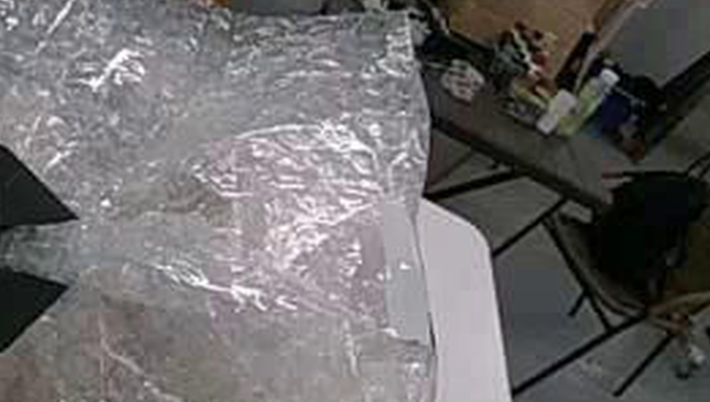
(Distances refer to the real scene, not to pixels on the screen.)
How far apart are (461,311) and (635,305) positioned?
133.5 cm

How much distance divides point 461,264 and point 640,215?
127.5 cm

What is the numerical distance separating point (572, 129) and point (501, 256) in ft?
3.687

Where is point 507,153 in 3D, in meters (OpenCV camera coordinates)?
(0.325, -0.100, 1.309)

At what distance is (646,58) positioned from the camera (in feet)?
15.782

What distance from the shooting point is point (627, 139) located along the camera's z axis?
4.404 meters

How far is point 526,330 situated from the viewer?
88.84 inches

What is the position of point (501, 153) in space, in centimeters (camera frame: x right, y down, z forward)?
(31.4, -10.0, 131.1)

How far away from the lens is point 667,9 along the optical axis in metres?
4.648

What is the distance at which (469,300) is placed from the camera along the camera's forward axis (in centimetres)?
71.3

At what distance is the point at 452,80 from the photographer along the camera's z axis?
1.388 m

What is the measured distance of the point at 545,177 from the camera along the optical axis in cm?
134.4

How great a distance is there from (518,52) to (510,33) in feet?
0.333

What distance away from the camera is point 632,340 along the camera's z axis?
2569mm

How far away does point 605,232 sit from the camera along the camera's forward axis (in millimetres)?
1882

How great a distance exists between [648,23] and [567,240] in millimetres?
3569

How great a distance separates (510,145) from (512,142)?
0.73 inches

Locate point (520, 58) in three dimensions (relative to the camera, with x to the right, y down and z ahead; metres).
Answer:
(0.412, -0.355, 1.540)
